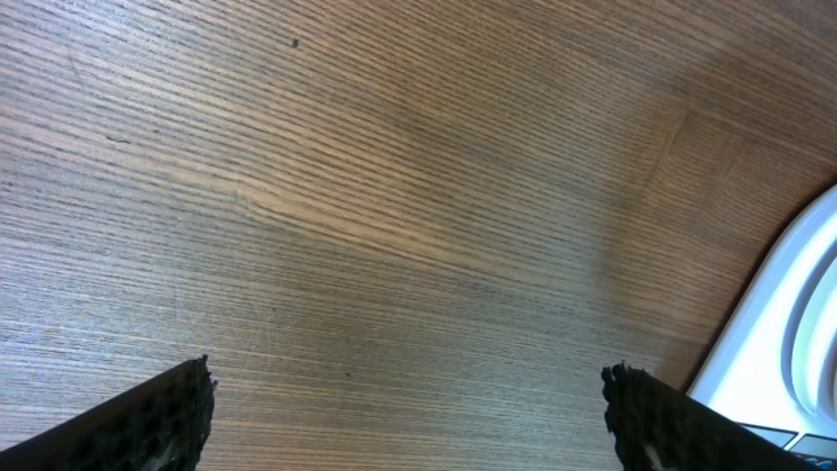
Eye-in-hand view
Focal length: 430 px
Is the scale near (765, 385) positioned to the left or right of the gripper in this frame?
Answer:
right
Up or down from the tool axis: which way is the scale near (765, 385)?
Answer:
down
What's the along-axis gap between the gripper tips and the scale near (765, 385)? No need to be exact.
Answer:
about 9 cm
